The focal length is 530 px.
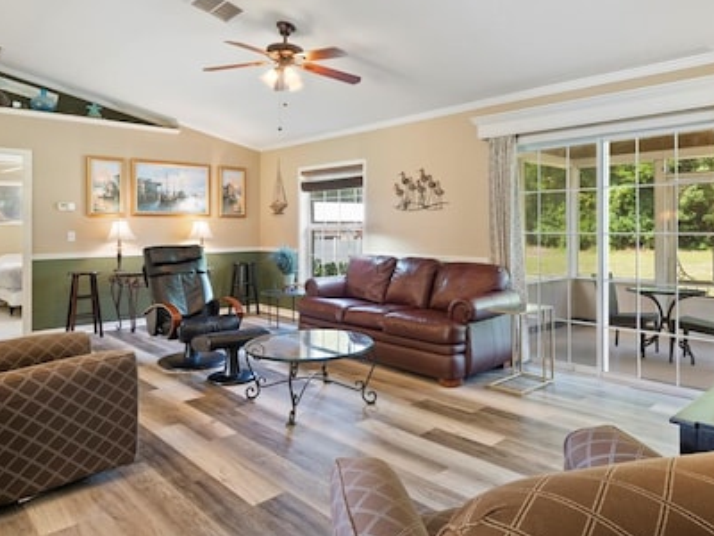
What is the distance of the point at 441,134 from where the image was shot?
5.35 metres

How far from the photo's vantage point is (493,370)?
15.3 ft

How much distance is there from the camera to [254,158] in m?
7.96

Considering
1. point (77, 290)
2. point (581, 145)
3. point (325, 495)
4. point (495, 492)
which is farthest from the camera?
point (77, 290)

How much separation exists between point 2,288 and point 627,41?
814 cm

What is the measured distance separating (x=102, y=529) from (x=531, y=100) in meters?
4.29

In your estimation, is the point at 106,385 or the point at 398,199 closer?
the point at 106,385

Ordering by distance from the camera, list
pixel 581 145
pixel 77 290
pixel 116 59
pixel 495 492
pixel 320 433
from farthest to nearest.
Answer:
pixel 77 290
pixel 116 59
pixel 581 145
pixel 320 433
pixel 495 492

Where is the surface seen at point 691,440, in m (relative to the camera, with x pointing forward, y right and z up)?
(1.44, 0.93, -0.48)

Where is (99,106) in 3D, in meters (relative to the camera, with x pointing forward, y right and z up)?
(6.63, -3.17, 2.01)

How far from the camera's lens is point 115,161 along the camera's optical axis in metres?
6.76

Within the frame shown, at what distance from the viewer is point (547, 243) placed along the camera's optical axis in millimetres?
4641

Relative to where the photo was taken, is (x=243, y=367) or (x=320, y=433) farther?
(x=243, y=367)

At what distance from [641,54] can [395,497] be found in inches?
146

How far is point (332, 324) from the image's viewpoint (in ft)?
17.4

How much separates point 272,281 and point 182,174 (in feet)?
6.39

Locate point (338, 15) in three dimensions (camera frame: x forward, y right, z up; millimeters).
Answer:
(3762, -132, 1849)

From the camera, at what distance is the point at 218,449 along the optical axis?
313cm

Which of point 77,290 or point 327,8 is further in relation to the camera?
point 77,290

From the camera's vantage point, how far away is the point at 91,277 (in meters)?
6.31

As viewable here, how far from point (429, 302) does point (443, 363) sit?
0.95 meters

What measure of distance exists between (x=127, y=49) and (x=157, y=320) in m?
2.60

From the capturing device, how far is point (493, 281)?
4.61m
